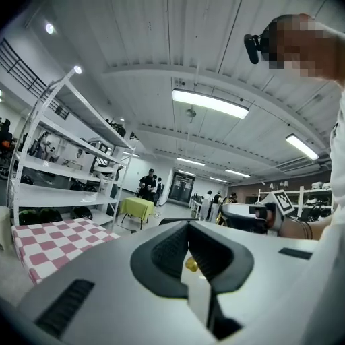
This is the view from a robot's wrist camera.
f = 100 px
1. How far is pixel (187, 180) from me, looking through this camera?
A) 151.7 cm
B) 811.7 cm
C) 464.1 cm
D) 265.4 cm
C
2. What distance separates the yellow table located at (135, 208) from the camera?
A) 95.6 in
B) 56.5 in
A
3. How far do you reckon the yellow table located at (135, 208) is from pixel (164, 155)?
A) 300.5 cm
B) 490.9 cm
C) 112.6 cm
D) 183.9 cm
A
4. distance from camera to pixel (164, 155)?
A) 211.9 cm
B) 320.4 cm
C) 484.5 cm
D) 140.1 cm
C
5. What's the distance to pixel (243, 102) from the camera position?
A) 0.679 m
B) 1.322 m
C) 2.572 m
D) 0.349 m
B
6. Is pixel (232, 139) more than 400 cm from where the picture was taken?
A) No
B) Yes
A
